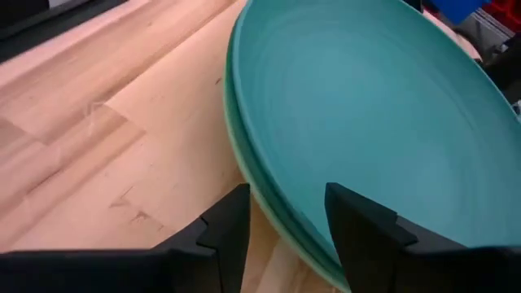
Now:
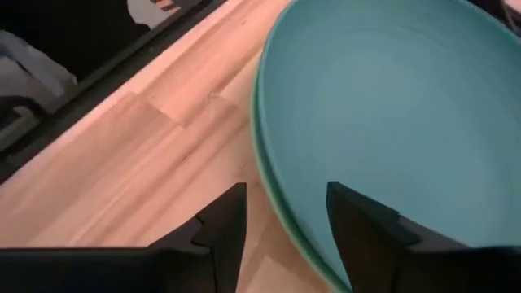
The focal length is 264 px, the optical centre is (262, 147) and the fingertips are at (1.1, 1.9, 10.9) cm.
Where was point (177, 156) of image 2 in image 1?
[28, 180]
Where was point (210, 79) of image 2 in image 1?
[94, 86]
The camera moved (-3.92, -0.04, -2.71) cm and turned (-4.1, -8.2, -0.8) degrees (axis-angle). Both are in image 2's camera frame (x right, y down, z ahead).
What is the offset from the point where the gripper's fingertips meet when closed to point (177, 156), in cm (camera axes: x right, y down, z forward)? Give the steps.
In image 1: (28, 180)
Lens distortion: small
Corrected for the turn = (28, 180) rotated by (4.1, 8.2, 0.8) degrees = (89, 156)
Parallax in x = 89 - 177 = -88 px
Pixels from centre = 89 - 262 = -173 px
Depth = (focal length * move right - pixels from centre * move ahead) / parallax = (264 * (-3.92) - (-173) * (-2.71)) / (-88) = (-1034.88 - 468.83) / (-88) = -1503.71 / (-88) = 17.1 cm
Right of the camera = (x - centre x) * depth / focal length = (177 - 262) * 17.1 / 264 = -5.5 cm
Down from the camera = (y - centre y) * depth / focal length = (156 - 147) * 17.1 / 264 = 0.6 cm
From the fingertips = (right, down, depth) - fingertips = (-5.5, 0.6, 17.1) - (1.1, 1.9, 10.9) = (-6.6, -1.3, 6.2) cm
Between the fingers? no
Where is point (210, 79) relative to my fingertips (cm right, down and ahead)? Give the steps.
In image 1: (94, 86)
Lens distortion: small
Corrected for the turn = (94, 86) rotated by (4.1, 8.2, 0.8) degrees = (141, 69)
Parallax in x = 141 - 210 = -69 px
Pixels from centre = 141 - 262 = -121 px
Depth = (focal length * move right - pixels from centre * move ahead) / parallax = (264 * (-3.92) - (-121) * (-2.71)) / (-69) = (-1034.88 - 327.91) / (-69) = -1362.79 / (-69) = 19.8 cm
Right of the camera = (x - centre x) * depth / focal length = (210 - 262) * 19.8 / 264 = -3.9 cm
Down from the camera = (y - centre y) * depth / focal length = (79 - 147) * 19.8 / 264 = -5.1 cm
From the fingertips = (right, down, depth) - fingertips = (-3.9, -5.1, 19.8) - (1.1, 1.9, 10.9) = (-5.0, -7.0, 8.9) cm
Between the fingers? no
